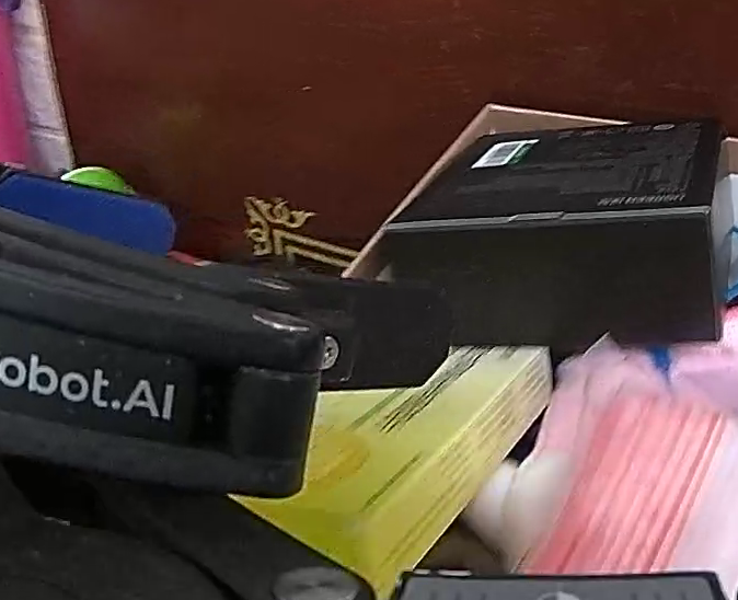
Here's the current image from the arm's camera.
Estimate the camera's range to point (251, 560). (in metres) 0.068 m.
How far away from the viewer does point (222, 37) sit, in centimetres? 40.4 cm.
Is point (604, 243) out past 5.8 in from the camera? Yes.
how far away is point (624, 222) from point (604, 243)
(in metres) 0.009 m.
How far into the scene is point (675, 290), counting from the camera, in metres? 0.219 m.
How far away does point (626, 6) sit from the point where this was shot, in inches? 11.4 in.
